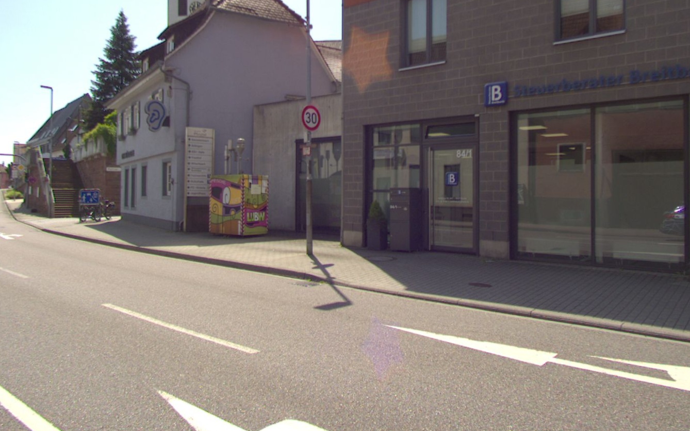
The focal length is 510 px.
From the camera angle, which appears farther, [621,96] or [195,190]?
[195,190]

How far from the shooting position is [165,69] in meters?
17.2

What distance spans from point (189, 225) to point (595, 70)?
42.0 ft

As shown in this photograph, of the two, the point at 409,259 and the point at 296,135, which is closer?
the point at 409,259

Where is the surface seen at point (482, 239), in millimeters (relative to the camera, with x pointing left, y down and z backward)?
(-2872, 483, -11050)

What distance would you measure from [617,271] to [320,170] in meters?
9.98

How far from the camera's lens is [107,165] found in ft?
104

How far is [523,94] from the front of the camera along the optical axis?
1030 cm

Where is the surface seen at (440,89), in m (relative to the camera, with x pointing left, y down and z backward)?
(-2.10, -2.72, -11.43)

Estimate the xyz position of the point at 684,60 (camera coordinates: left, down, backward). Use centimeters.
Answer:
(-562, -251, -874)

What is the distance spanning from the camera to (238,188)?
50.7 ft

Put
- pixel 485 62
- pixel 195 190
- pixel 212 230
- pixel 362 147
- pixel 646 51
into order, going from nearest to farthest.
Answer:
pixel 646 51 < pixel 485 62 < pixel 362 147 < pixel 212 230 < pixel 195 190

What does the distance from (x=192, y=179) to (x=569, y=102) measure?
39.2 feet

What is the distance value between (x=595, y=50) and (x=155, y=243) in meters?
11.7

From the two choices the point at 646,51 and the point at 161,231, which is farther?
the point at 161,231

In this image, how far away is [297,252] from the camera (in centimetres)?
1184

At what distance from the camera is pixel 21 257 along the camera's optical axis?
11.5 meters

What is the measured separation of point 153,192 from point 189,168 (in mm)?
3576

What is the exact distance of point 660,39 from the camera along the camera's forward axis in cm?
892

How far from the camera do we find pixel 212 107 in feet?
58.8

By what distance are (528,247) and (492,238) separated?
718mm

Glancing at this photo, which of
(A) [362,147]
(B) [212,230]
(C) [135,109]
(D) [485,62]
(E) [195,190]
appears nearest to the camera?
(D) [485,62]

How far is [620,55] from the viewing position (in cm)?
927
